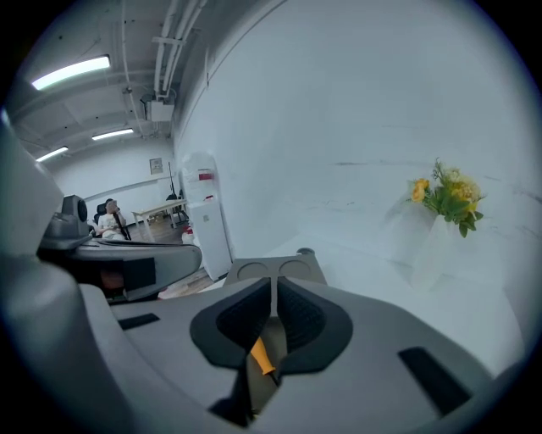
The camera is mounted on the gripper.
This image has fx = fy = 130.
> Work out how far point x=256, y=140 is from the camera's viewpoint. (Unit: meters)
About 0.612 m.
> Given 0.2 m, is point x=355, y=164 nearer the camera than that?
no
> Need depth of point x=212, y=207 from the camera. (Unit: meters)
1.128 m or so.
> How far away from the viewer does point x=177, y=180 sit? (Unit: meters)
3.603 m from the camera.
> the camera and point x=250, y=156 more than 0.49 m apart?
yes
> Straight-line distance, point x=177, y=180 to point x=256, y=140? (Unit: meters)
Around 4.409 m.
